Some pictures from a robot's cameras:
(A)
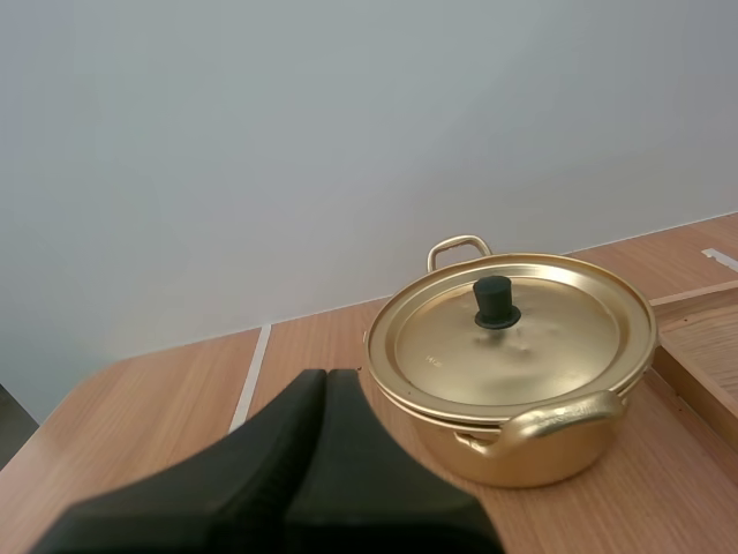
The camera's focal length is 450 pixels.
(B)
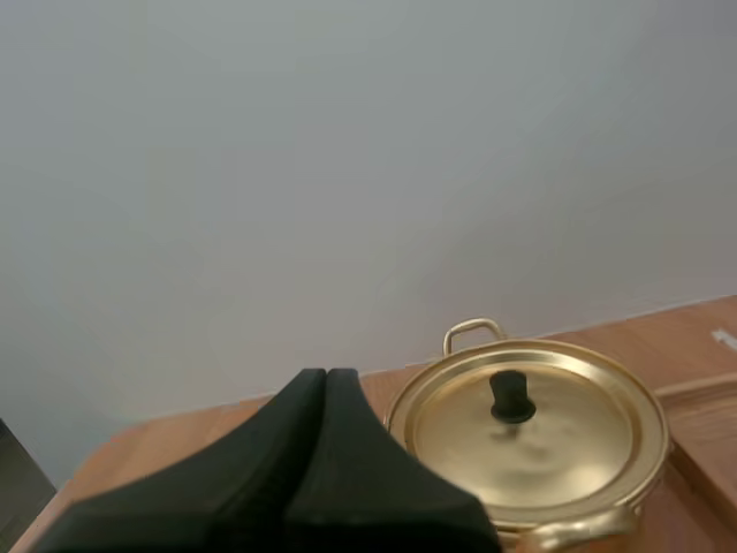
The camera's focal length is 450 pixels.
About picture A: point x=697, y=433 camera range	25.7 centimeters
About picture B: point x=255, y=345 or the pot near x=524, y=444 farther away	point x=255, y=345
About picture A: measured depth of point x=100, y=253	45.3 centimeters
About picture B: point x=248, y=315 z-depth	47.7 centimeters
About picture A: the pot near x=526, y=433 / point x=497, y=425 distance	2.6 centimeters
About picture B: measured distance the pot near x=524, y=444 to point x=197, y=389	38.7 centimeters
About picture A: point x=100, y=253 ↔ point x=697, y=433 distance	51.9 centimeters
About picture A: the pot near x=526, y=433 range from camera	18.4 centimeters
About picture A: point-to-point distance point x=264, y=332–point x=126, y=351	16.8 centimeters
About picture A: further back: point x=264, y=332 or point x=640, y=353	point x=264, y=332
